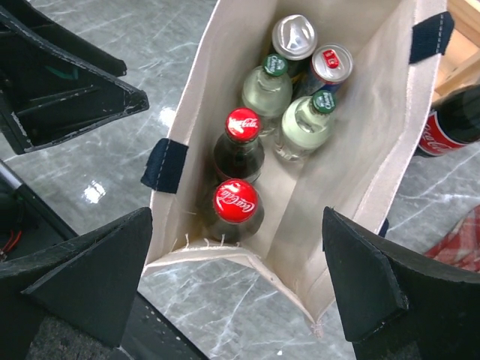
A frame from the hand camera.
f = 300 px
(1) When the cola bottle seen at (452, 127) is pulled away from the red cap seen at (235, 198), which side of the cola bottle seen at (452, 127) goes last, left or right?
Solution: left
(2) Were the two exactly the same model, which would appear tinier in this gripper's view, the cola bottle seen at (452, 127) or the red cap seen at (235, 198)?
Solution: the cola bottle
(3) If the image were cropped to keep only x < width / 2, would the cola bottle seen at (452, 127) be cut out?
Solution: yes
